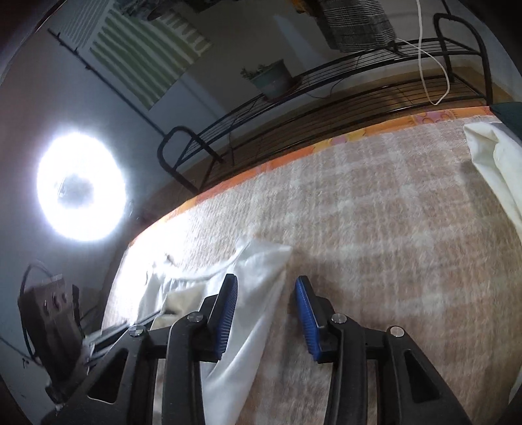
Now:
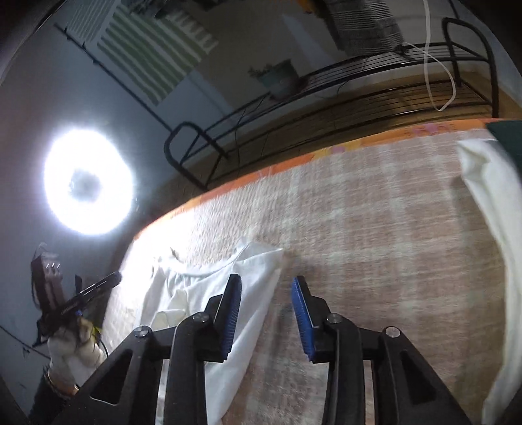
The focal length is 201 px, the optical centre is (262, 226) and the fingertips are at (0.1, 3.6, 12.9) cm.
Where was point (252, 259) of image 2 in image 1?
[254, 258]
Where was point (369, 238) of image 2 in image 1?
[382, 228]
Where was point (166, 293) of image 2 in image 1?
[161, 300]
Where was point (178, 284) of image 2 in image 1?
[174, 289]
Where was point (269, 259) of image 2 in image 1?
[273, 258]
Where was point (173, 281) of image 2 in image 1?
[168, 286]
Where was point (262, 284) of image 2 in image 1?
[267, 285]
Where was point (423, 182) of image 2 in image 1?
[433, 168]
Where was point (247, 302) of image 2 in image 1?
[250, 307]
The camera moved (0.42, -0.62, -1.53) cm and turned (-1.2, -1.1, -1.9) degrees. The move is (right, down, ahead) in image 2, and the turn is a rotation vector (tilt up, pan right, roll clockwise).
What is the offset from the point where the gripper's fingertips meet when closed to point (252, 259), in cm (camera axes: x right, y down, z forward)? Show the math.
In image 1: (254, 258)
Lens distortion: small
Without the rotation = (254, 258) rotated by (1.2, 1.1, 1.9) degrees = (257, 253)
Parallax in y = 253 - 259 = -6 px, too small to triangulate
Depth ≈ 15.3 cm
Right of the camera = (x - centre x) × depth / focal length = (252 - 262) × 15.3 / 201 = -0.8 cm
Down from the camera = (y - centre y) × depth / focal length = (259 - 226) × 15.3 / 201 = 2.5 cm
From the fingertips = (right, down, depth) - fingertips = (-0.8, 2.5, 15.3) - (0.1, 3.6, 12.9) = (-0.9, -1.1, 2.4) cm
Between the fingers? no
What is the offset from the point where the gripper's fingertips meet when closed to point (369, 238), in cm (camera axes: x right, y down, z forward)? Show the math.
In image 1: (382, 228)
Lens distortion: too large to triangulate
Depth ≈ 12.1 cm
Right of the camera ≈ 7.2 cm
Down from the camera ≈ 0.8 cm
From the fingertips = (right, down, depth) - fingertips = (7.2, 0.8, 12.1) - (0.1, 3.6, 12.9) = (7.1, -2.8, -0.8) cm
Between the fingers? no
